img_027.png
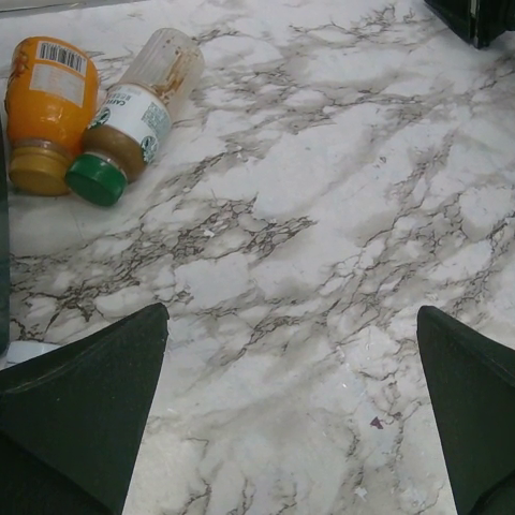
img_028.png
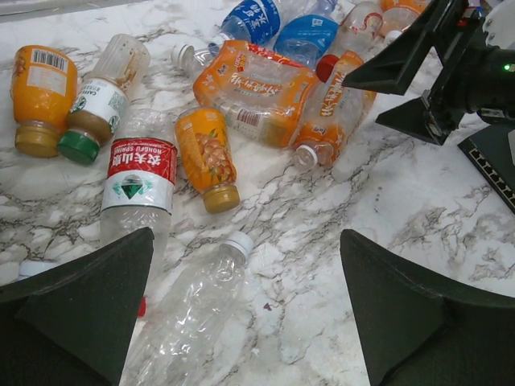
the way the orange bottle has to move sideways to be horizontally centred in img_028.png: right.
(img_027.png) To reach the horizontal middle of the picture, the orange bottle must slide right.
